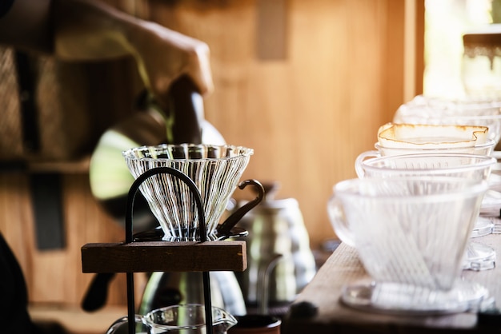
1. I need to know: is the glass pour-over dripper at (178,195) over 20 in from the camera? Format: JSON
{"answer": true}
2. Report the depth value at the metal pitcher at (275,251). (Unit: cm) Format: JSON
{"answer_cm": 156.5}
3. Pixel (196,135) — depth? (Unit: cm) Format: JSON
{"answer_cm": 118.6}
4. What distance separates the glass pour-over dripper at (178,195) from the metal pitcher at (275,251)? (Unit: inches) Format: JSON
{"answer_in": 27.6}
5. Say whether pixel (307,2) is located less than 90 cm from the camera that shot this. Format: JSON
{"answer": false}
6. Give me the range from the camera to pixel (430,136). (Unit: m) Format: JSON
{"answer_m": 0.976}
